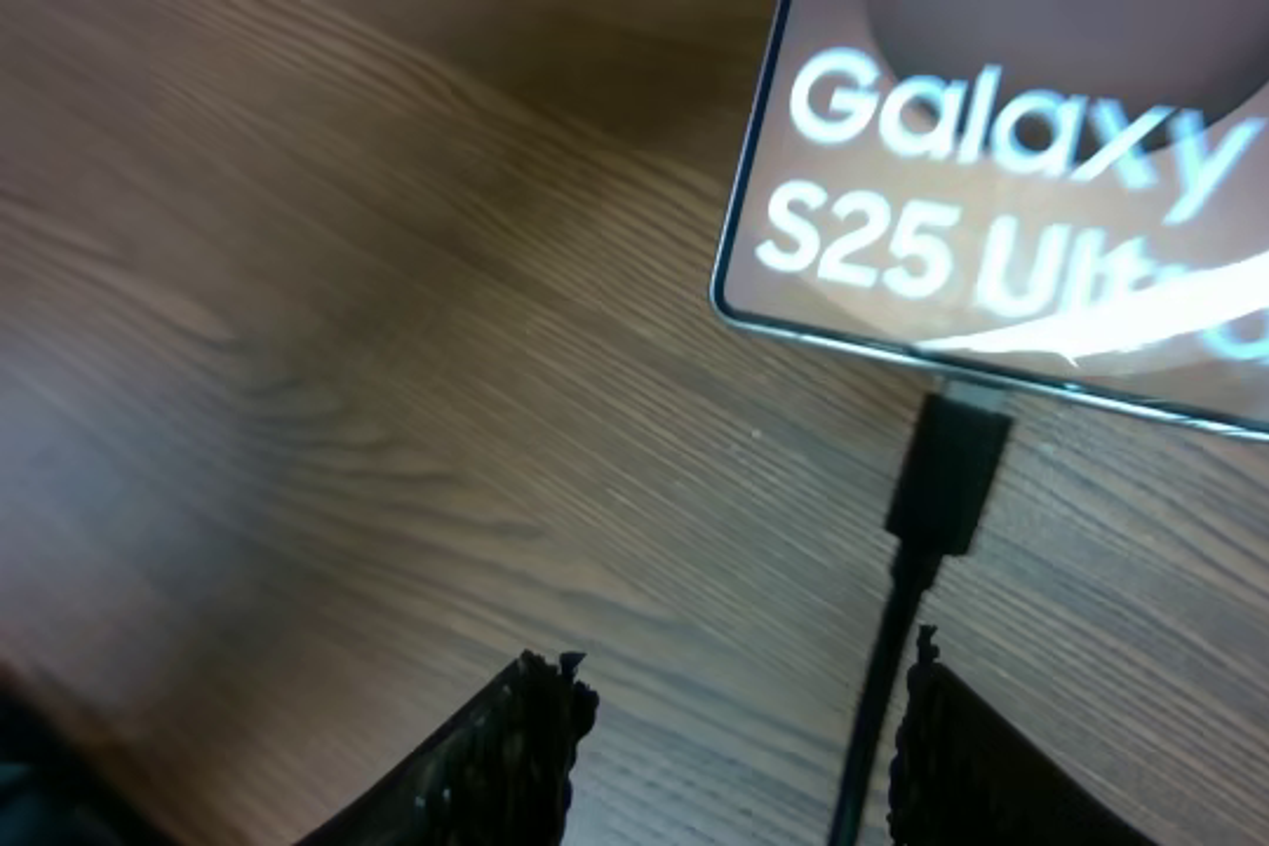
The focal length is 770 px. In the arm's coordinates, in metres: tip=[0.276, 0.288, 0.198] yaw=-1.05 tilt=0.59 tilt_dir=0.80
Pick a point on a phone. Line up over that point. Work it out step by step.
Phone: at (1063, 196)
Spot straight below the gripper: (842, 580)
Error right in the image ≈ 0.041 m
Error up in the image ≈ 0.063 m
Image right, in the arm's axes = (cos(yaw), sin(yaw)) = (cos(-1.05), sin(-1.05)) = (0.498, -0.867)
Image up, in the arm's axes = (-sin(yaw), cos(yaw)) = (0.867, 0.498)
Move = error right * image right + error up * image up = 0.041 * (0.498, -0.867) + 0.063 * (0.867, 0.498) = (0.075, -0.004) m
Target = tip + move = (0.276, 0.288) + (0.075, -0.004) = (0.351, 0.284) m
Distance to move = sqrt(0.075^2 + (-0.004)^2) = 0.075 m
Lined up before moving (within 0.02 m)? 0.075 >= 0.02, so no
